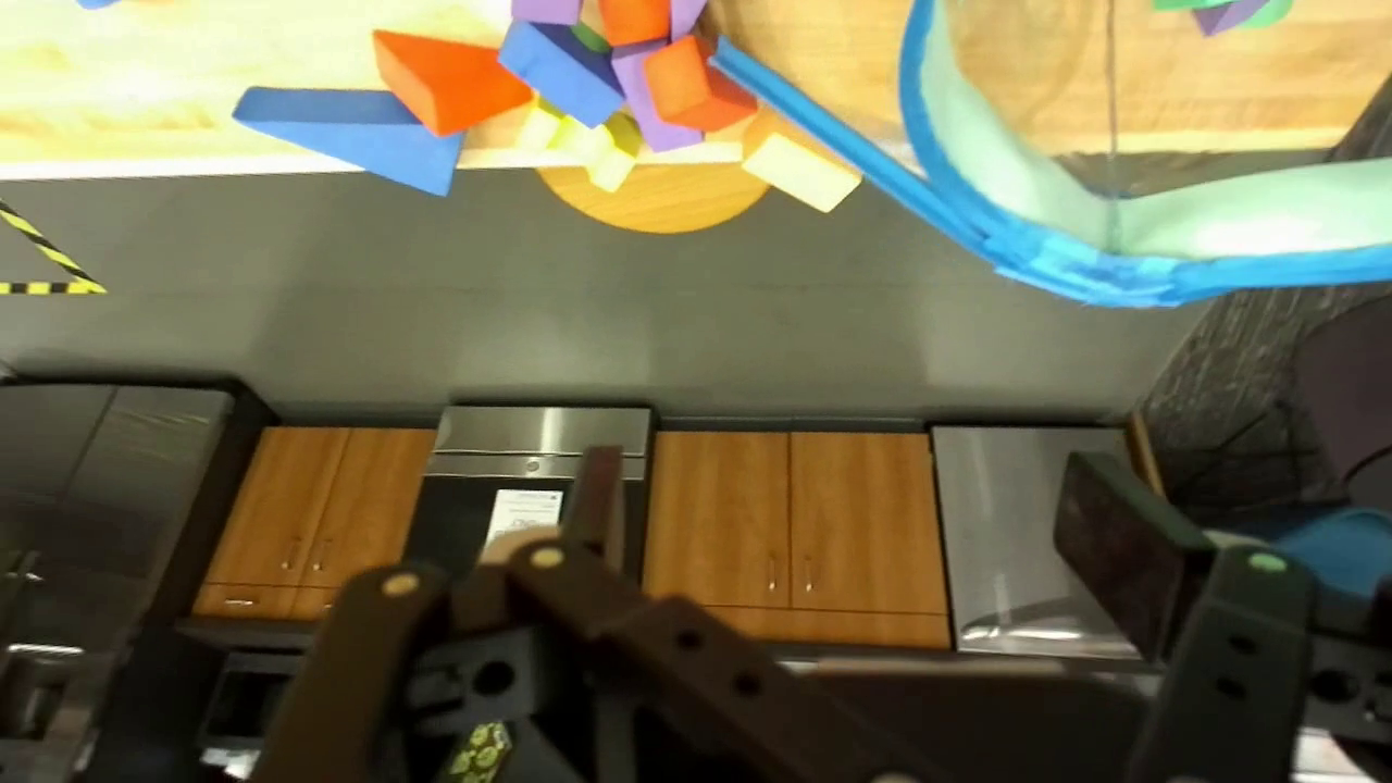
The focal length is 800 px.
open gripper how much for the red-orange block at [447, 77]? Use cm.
roughly 6.2 centimeters

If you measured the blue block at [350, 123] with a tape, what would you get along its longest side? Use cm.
Around 15.0 centimeters long.

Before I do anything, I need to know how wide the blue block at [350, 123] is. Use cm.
Close to 5.0 centimeters.

